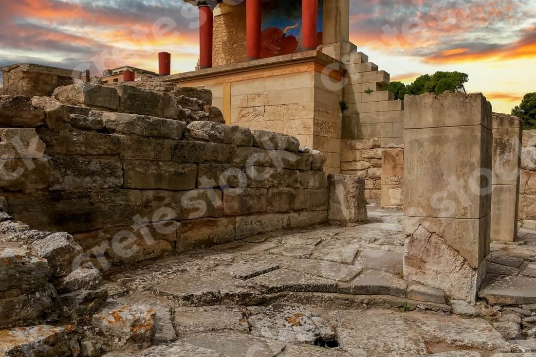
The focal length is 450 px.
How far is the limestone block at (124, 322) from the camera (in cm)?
225.6
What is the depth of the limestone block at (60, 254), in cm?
249.6
